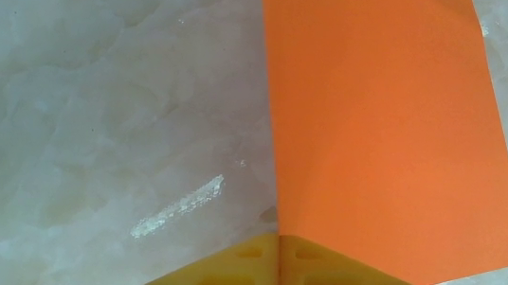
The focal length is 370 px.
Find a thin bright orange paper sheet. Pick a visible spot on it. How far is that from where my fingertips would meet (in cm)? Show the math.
Where the fingertips would meet: pixel (280, 253), depth: about 9.4 cm
Thin bright orange paper sheet: pixel (395, 176), depth: about 17.1 cm
Ahead = object depth - fingertip depth = 17.1 - 9.4 = 7.7 cm
Right of the fingertips: about 5.3 cm
Down from the fingertips: about -0.7 cm
Distance = sqrt(ahead^2 + right^2 + down^2) = sqrt(7.7^2 + 5.3^2 + (-0.7)^2) = 9.4 cm
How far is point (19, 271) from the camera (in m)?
0.176
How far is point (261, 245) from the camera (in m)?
0.083
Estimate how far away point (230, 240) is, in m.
0.176
